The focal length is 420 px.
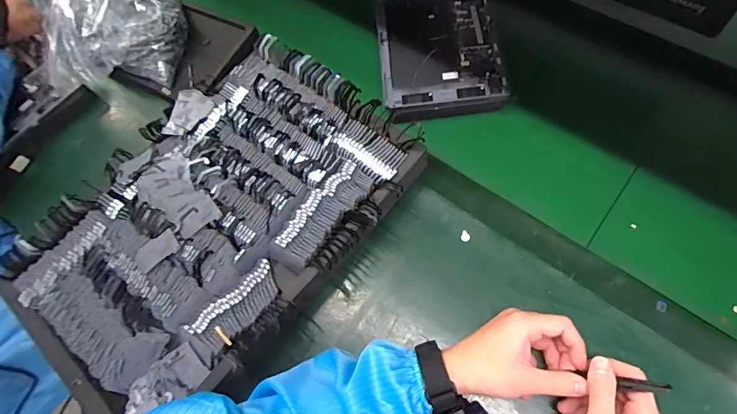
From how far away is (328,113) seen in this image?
0.522 metres

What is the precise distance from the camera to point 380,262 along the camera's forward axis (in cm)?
49.0

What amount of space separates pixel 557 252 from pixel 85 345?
50.1 cm

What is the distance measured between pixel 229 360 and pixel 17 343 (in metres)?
0.438

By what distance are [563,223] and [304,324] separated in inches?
12.34

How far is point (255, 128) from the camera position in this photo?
533 mm

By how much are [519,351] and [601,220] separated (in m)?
0.207

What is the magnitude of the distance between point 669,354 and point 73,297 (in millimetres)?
618

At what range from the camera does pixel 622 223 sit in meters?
0.456

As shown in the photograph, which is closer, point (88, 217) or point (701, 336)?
point (701, 336)

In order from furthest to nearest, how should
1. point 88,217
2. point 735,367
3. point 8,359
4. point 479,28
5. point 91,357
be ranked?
point 8,359
point 479,28
point 88,217
point 91,357
point 735,367

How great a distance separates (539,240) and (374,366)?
229 millimetres

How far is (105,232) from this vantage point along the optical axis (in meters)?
0.507

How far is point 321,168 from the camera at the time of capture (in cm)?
49.2

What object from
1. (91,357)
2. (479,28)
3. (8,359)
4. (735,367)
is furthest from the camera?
(8,359)

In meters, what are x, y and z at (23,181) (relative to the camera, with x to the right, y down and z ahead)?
(-0.468, -0.036, 0.627)

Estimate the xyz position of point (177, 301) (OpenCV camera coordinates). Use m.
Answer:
(-0.198, 0.099, 0.466)

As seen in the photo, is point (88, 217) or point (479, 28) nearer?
point (88, 217)

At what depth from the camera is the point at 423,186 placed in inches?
20.01

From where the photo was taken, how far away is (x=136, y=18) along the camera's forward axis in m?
0.618

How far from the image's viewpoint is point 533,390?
0.354m

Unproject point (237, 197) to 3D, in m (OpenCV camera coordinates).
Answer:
(-0.147, -0.011, 0.498)

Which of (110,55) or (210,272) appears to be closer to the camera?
(210,272)
